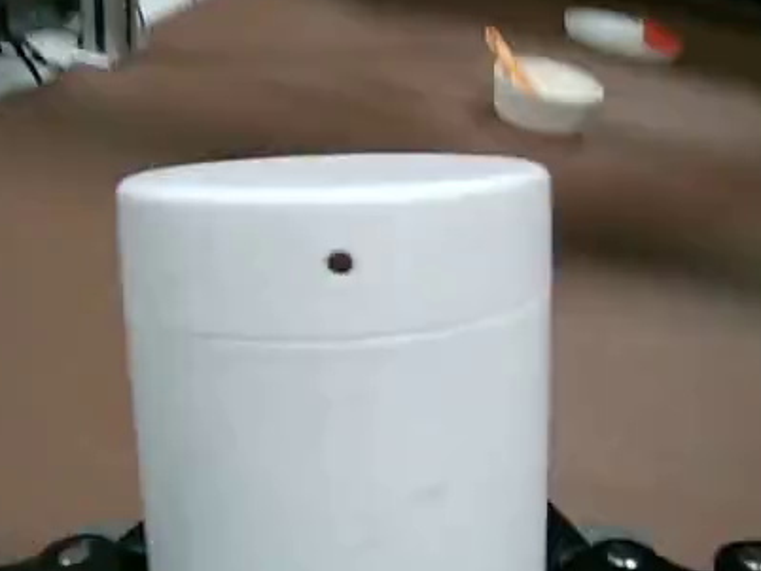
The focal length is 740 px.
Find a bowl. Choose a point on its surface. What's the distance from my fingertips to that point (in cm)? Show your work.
Where the fingertips would meet: at (375, 471), depth ~ 15.6 cm
Bowl: at (568, 95), depth ~ 80.8 cm
Ahead = object depth - fingertip depth = 80.8 - 15.6 = 65.2 cm
Right of the fingertips ~ 17.9 cm
Down from the fingertips ~ -20.3 cm
Total distance = sqrt(ahead**2 + right**2 + down**2) = sqrt(65.2**2 + 17.9**2 + (-20.3)**2) = 70.6 cm
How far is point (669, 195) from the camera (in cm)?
69.4
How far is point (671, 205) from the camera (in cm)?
67.9
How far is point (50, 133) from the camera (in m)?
0.59
